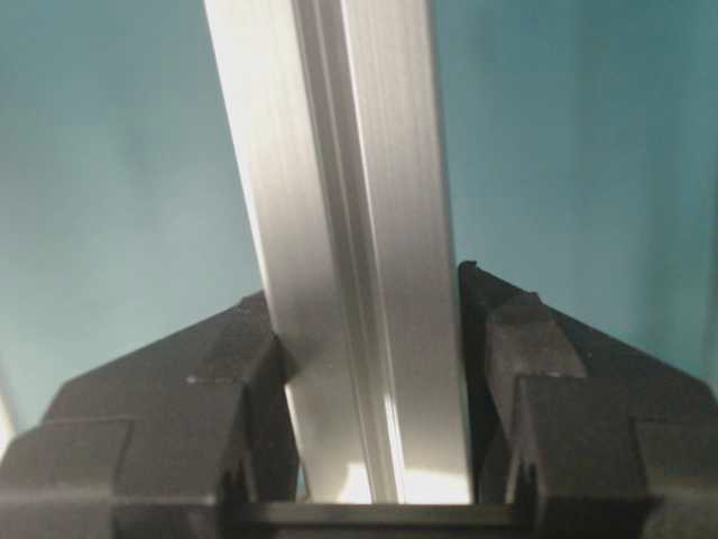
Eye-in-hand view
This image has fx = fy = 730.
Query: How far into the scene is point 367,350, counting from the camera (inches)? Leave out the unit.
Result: 4.7
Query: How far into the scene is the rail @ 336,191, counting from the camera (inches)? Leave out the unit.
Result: 4.3
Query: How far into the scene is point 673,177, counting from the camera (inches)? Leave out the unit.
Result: 15.6
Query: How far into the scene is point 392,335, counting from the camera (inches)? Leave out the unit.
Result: 4.6
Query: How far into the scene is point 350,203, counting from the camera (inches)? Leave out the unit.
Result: 4.4
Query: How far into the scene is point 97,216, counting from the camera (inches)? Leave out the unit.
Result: 17.1
